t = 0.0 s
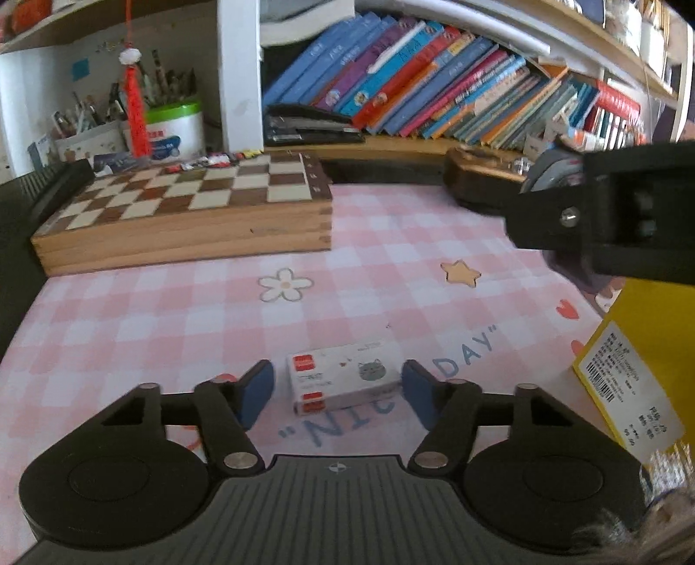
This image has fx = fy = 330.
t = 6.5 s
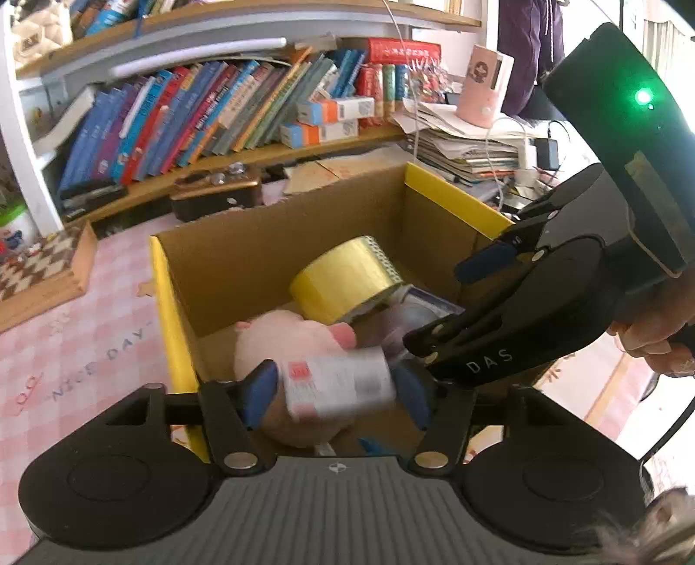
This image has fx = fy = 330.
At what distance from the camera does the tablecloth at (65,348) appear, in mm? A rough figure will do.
about 270mm

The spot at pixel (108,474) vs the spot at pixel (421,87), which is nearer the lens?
the spot at pixel (108,474)

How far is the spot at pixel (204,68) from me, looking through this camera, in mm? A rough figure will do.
about 429mm

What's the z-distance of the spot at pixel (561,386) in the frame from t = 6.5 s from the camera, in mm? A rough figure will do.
about 232mm

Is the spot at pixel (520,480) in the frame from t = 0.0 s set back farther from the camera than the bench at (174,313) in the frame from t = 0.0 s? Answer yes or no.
no

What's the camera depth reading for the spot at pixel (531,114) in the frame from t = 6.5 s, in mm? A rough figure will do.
about 868mm

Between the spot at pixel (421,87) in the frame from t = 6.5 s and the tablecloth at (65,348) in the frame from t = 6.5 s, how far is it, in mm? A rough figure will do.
about 763mm

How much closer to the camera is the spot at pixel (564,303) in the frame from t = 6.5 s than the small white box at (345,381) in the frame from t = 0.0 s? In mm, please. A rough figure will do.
73mm

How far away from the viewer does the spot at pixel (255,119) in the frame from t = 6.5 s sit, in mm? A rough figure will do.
about 532mm

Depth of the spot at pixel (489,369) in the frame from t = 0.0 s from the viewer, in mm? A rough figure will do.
about 178mm

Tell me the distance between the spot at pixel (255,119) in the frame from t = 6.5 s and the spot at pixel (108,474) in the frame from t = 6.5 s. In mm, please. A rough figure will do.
about 609mm

